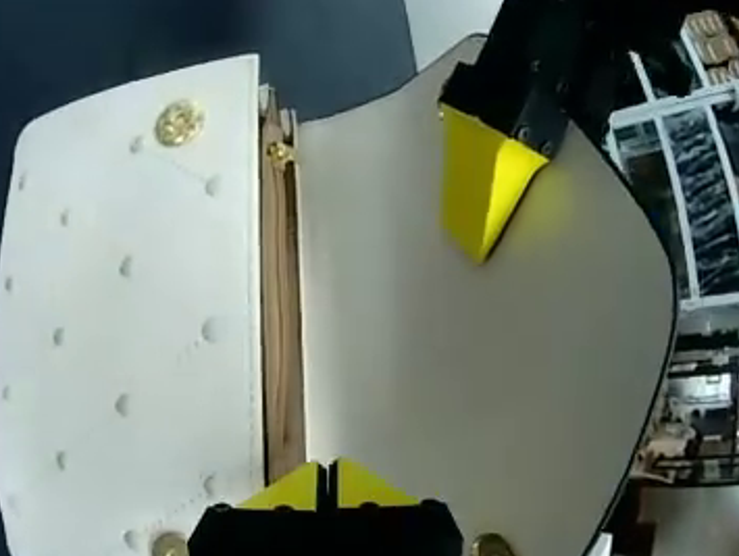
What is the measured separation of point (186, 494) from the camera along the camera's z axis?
12.0 centimetres

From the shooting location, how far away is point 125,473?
12.4 cm

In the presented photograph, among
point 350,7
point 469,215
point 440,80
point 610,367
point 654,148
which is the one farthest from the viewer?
point 654,148

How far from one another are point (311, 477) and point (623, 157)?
3.012 meters

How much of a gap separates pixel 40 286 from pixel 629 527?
183.52 inches

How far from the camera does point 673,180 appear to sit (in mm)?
2099

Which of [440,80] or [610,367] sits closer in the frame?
[610,367]

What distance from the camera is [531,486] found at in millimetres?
105

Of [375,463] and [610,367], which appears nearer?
[610,367]

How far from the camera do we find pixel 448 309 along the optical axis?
5.34 inches

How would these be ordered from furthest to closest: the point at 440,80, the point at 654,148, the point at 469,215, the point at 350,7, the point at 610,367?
the point at 654,148 → the point at 350,7 → the point at 440,80 → the point at 469,215 → the point at 610,367

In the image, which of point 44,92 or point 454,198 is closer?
point 454,198

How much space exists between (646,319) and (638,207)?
2.7 cm

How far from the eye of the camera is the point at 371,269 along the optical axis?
0.509 feet

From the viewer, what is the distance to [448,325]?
0.135 m

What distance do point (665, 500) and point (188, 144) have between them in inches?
177.52

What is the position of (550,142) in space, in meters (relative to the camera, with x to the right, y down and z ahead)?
(0.050, -0.037, 0.110)

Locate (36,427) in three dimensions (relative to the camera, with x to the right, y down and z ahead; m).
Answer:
(-0.135, 0.061, 0.134)

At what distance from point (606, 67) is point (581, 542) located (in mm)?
134

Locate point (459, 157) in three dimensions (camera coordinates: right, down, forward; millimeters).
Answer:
(25, -34, 118)

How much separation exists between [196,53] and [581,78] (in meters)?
0.278

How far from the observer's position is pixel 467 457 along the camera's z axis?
12.3 centimetres

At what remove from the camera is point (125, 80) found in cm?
23.7
